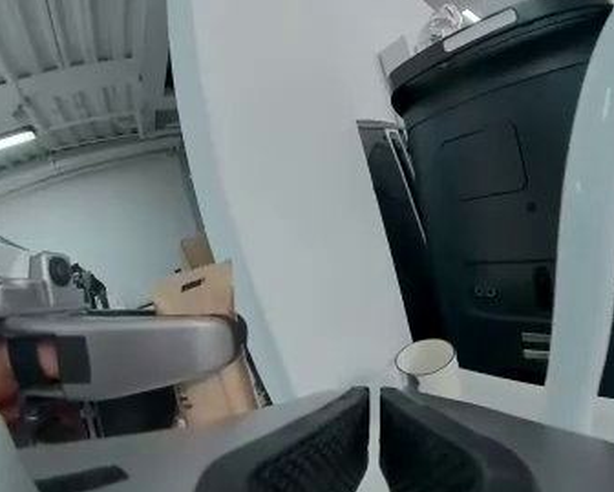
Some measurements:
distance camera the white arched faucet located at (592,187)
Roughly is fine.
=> 40 millimetres
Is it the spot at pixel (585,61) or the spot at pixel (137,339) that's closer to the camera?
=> the spot at pixel (137,339)
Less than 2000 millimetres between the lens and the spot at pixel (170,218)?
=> no
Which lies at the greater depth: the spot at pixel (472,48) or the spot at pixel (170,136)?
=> the spot at pixel (170,136)
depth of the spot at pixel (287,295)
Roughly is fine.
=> 365 millimetres
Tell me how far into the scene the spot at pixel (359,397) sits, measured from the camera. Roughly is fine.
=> 96 millimetres
